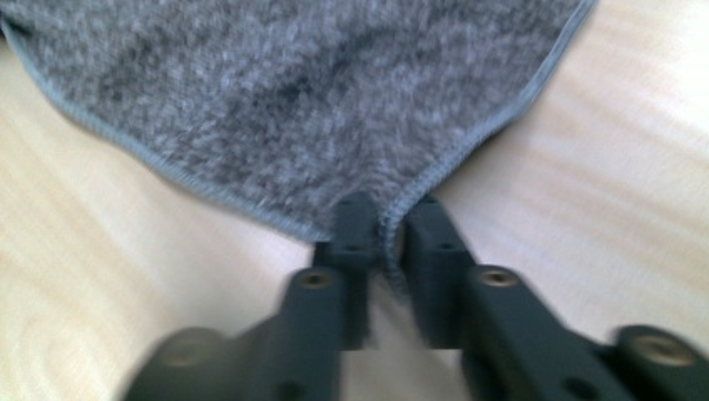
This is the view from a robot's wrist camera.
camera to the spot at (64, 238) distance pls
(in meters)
About 0.136 m.
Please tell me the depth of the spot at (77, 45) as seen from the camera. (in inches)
It's roughly 6.9 in from the lens.
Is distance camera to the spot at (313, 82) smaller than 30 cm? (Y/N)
Y
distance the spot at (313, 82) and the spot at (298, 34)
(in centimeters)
They're about 3.2 cm apart.
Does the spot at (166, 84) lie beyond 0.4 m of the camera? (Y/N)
N
